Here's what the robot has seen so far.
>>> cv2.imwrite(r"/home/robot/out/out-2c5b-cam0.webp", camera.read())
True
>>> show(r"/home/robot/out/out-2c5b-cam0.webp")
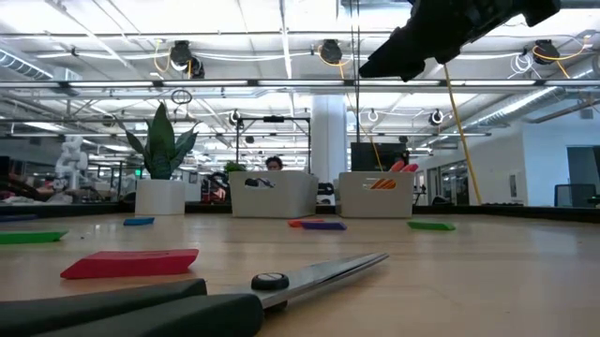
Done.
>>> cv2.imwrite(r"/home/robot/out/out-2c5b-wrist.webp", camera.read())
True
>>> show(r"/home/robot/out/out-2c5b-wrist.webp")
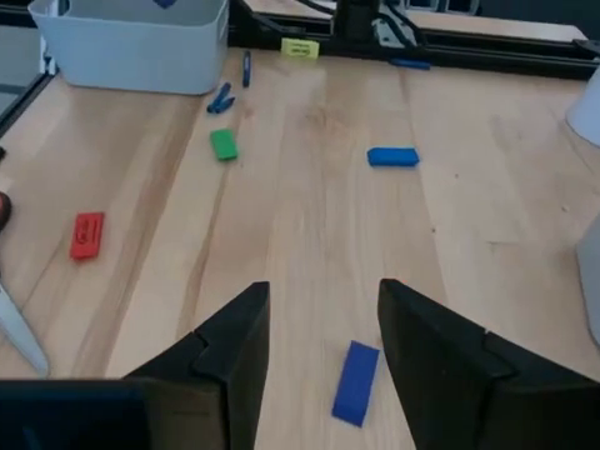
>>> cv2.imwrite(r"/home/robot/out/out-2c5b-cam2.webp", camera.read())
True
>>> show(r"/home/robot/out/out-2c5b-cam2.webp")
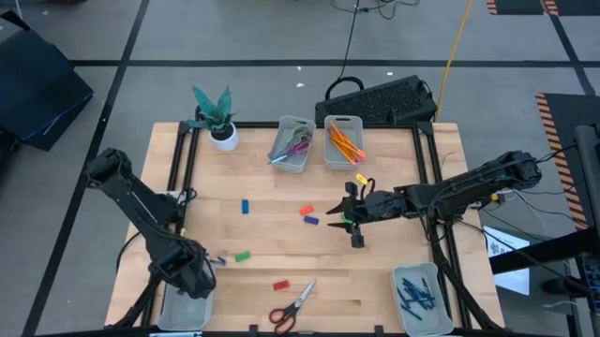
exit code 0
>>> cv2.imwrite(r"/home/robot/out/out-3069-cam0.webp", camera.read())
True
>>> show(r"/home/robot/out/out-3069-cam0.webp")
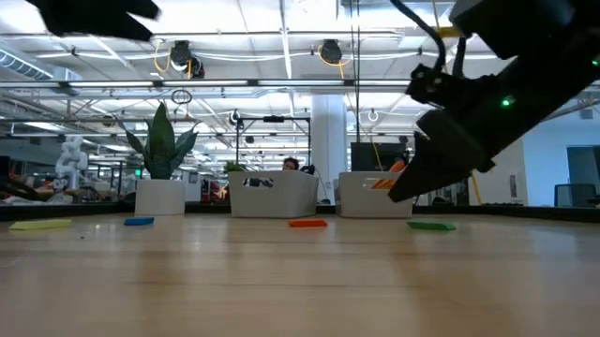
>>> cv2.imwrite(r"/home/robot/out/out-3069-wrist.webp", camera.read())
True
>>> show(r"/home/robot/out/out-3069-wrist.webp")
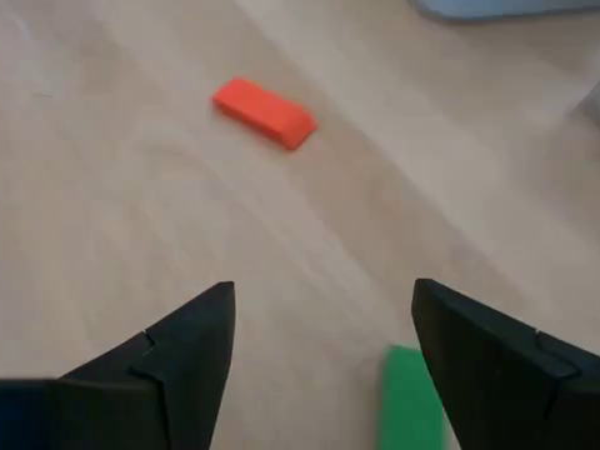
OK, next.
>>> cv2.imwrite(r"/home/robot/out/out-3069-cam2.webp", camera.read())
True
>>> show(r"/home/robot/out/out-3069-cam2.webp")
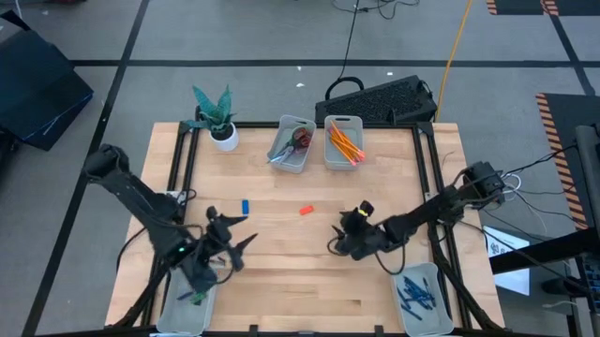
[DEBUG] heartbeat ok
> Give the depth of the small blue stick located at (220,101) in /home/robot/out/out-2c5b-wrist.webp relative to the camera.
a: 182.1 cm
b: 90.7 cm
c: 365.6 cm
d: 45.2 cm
d
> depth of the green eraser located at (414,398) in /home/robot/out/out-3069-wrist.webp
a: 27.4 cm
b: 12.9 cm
b
